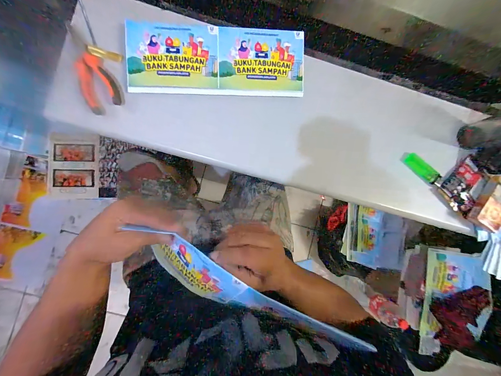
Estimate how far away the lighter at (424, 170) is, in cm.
41.8
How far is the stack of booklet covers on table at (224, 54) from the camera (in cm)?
37.7
